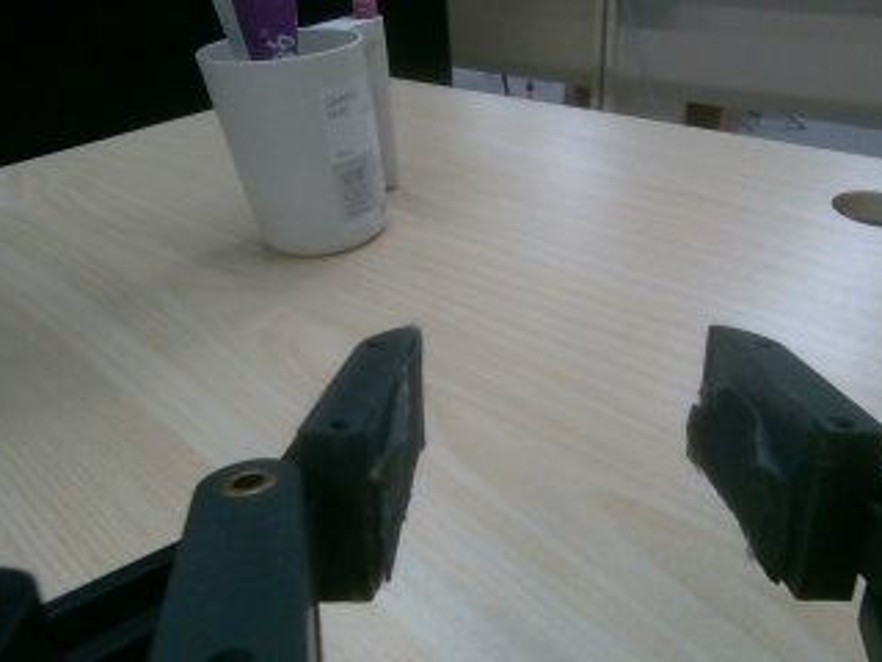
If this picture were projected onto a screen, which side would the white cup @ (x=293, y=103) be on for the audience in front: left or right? Left
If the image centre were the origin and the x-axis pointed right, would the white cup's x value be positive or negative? Negative
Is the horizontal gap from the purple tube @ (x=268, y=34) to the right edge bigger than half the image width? Yes
